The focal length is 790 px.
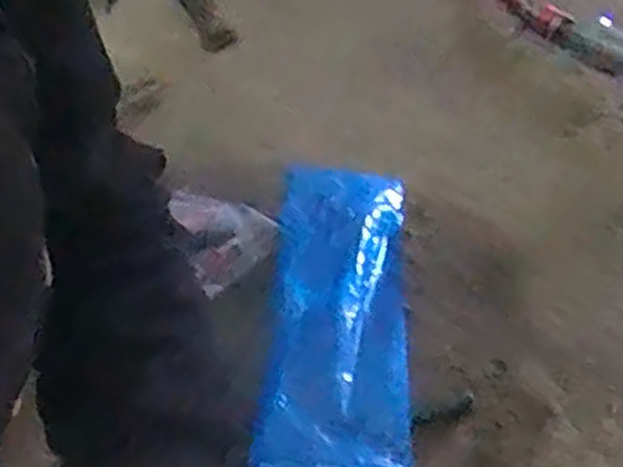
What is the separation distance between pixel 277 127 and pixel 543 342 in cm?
40.3

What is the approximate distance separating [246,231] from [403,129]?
213mm

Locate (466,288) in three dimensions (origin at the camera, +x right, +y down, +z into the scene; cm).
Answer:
(13.0, 4.7, 65.5)

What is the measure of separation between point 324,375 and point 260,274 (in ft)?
0.423

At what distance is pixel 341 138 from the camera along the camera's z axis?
0.840 m

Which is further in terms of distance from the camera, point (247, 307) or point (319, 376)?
point (247, 307)

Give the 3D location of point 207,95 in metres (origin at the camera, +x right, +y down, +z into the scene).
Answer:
(-0.117, -0.153, 0.938)

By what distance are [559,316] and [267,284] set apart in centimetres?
23.7

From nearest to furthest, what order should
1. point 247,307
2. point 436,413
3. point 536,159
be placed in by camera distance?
point 436,413 < point 247,307 < point 536,159

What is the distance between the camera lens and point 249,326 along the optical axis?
629mm

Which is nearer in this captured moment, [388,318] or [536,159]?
[388,318]

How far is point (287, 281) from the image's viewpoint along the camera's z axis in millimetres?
656

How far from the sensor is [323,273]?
65.5 cm

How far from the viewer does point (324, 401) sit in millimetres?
554

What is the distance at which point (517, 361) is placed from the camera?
0.586m

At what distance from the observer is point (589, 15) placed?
0.931 metres

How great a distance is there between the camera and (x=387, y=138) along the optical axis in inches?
31.66

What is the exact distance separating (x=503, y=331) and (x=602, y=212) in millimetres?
179

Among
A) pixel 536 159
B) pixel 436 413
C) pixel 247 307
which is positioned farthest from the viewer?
pixel 536 159

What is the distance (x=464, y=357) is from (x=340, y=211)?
18.3 cm

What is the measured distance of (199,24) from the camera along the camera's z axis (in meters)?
1.007

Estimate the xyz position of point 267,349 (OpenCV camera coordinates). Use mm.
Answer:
(-33, 90, 601)
